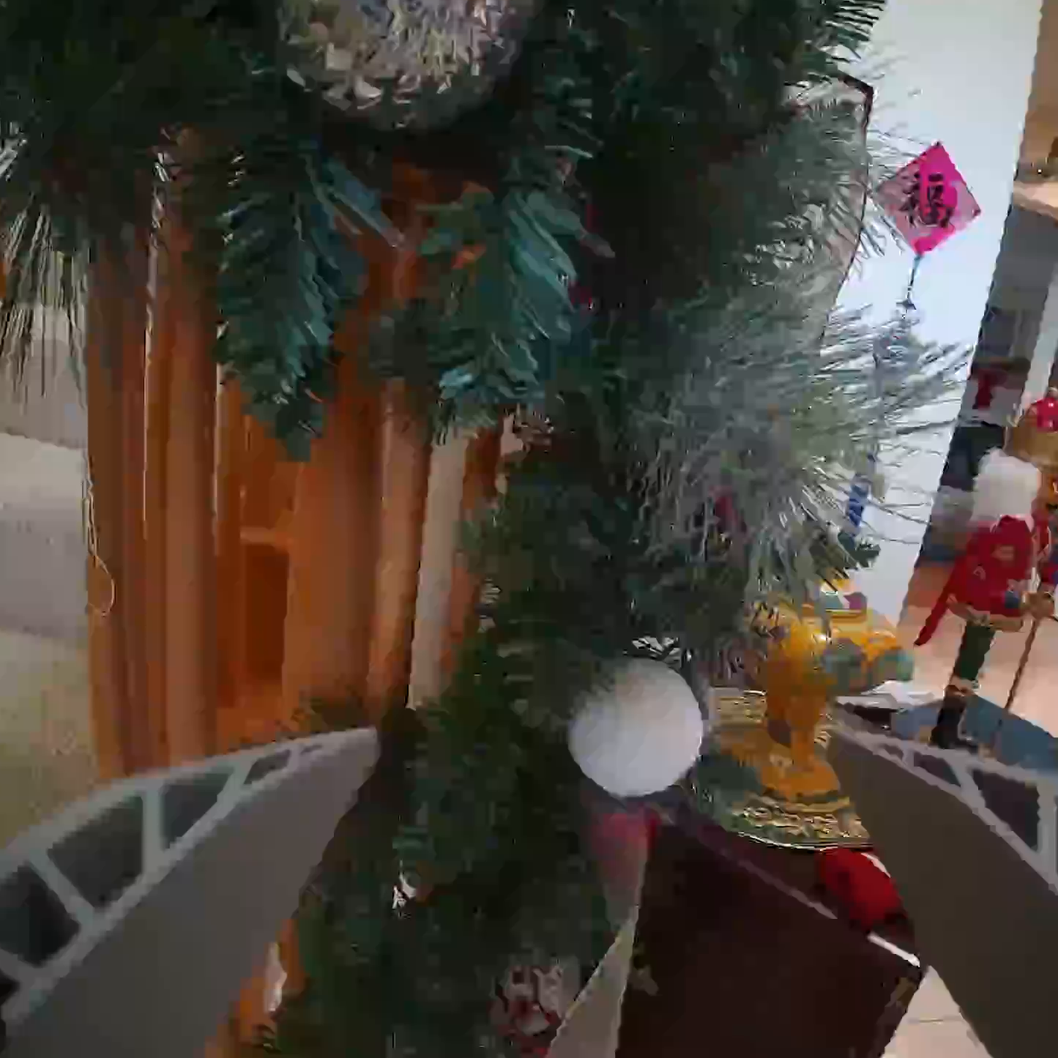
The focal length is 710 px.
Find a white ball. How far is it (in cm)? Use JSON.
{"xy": [635, 727], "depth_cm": 33.8}
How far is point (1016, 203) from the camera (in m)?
3.071
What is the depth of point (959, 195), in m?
1.776
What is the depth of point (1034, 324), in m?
3.612
